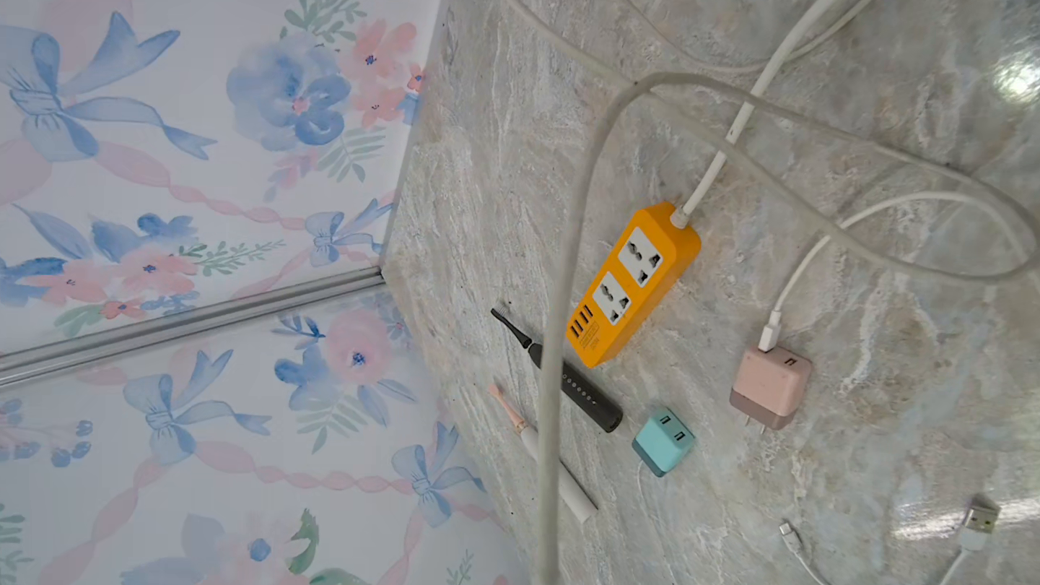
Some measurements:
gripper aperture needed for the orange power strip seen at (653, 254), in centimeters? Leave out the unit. 5.6
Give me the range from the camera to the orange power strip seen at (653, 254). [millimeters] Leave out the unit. 372
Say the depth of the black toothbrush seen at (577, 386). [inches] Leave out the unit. 20.3
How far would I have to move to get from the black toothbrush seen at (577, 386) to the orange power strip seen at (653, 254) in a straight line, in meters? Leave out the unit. 0.187
